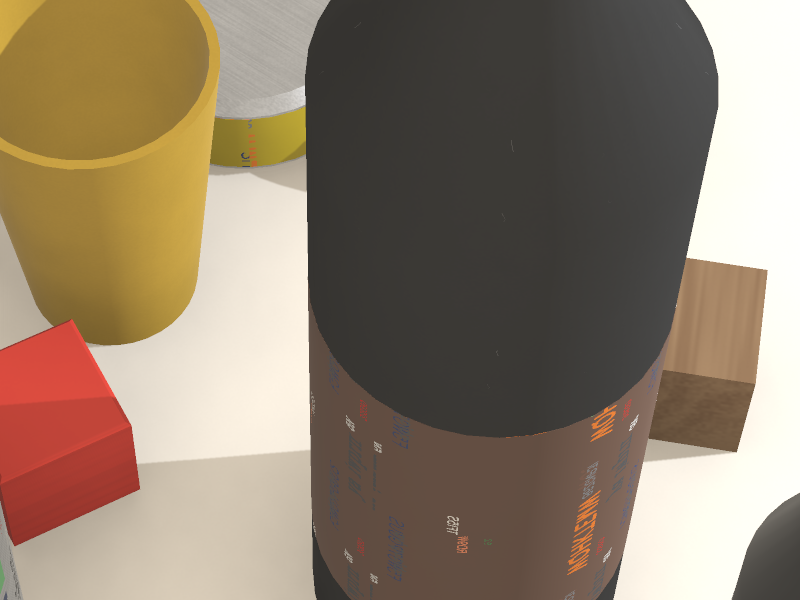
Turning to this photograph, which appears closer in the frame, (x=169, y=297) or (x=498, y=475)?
(x=498, y=475)

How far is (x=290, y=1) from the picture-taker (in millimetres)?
797

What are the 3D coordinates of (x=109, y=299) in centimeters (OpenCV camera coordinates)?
(-8.6, 0.0, 74.0)

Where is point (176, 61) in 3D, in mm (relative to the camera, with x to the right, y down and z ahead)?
(-65, -69, 727)

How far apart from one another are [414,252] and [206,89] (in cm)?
18.2

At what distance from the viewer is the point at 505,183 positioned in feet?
1.65

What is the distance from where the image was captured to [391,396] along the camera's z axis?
0.57m

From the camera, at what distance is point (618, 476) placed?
2.039ft

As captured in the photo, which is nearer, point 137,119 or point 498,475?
point 498,475

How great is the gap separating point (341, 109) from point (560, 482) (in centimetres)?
12.7

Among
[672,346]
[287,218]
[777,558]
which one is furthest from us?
[287,218]

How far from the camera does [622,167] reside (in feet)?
1.67

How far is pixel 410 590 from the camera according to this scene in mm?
650

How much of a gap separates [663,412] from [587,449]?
0.498 feet

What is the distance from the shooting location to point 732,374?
720mm

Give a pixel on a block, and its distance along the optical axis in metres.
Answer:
(711, 356), 0.723 metres

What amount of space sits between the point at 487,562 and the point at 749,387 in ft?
0.42

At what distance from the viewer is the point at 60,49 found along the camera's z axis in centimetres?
73.3
